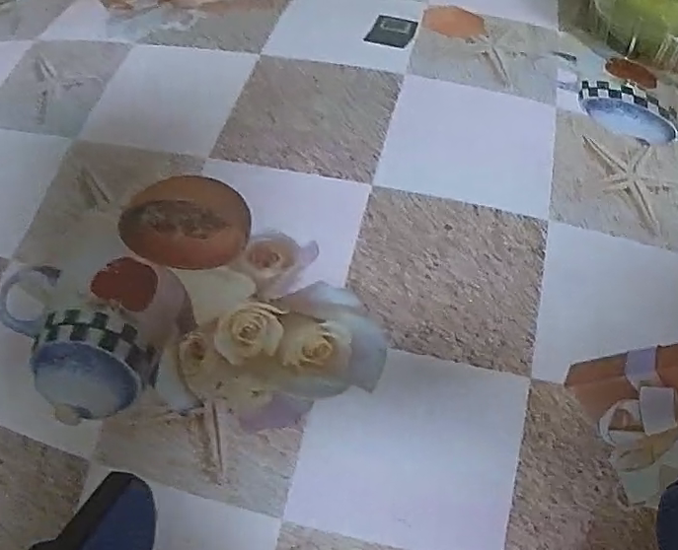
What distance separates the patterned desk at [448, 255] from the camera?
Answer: 0.210 metres.
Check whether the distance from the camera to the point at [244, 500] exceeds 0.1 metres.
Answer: Yes.
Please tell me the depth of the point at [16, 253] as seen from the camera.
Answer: 0.220 metres.
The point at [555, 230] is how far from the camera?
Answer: 0.213 metres.
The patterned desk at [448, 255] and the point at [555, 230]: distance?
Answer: 0.042 metres.
